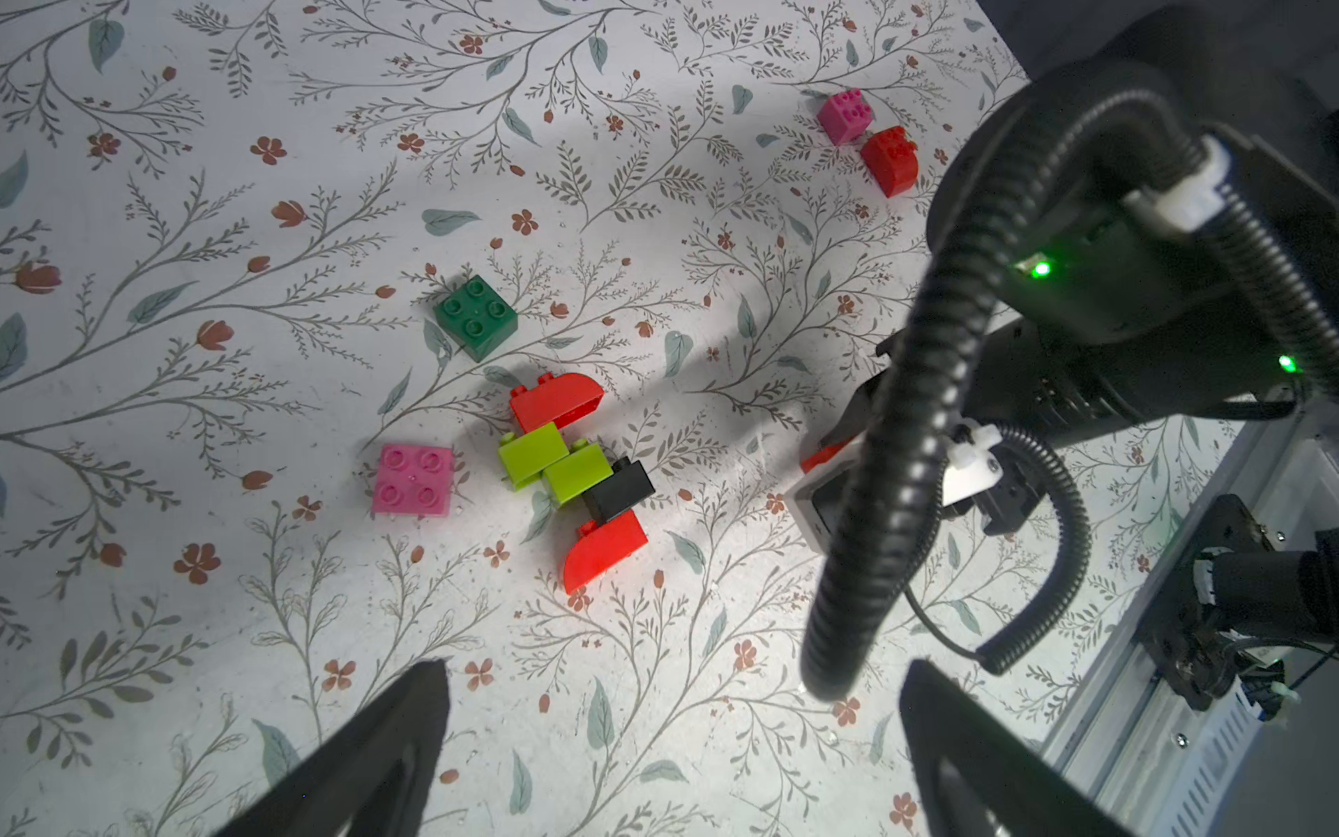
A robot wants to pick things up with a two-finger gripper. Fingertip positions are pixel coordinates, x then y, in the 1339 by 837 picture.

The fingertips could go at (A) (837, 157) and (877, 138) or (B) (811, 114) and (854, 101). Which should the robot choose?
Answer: B

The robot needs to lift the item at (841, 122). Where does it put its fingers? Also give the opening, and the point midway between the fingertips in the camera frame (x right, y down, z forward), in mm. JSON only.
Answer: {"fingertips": [[822, 86], [858, 160]], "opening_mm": 72, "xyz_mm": [150, -239, 407]}

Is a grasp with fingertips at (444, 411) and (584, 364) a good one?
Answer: No

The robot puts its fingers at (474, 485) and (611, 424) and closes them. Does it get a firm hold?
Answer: Yes

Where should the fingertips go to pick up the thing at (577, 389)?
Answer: [[501, 514], [629, 441]]

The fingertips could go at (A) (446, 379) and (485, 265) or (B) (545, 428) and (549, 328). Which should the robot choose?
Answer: A

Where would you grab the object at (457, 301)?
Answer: [[444, 288], [512, 358]]

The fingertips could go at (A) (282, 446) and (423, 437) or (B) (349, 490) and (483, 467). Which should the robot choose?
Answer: B

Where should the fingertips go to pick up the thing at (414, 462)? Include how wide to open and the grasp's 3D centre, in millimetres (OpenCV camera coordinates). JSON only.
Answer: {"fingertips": [[362, 480], [475, 485]], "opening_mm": 54, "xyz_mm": [-129, 32, 243]}

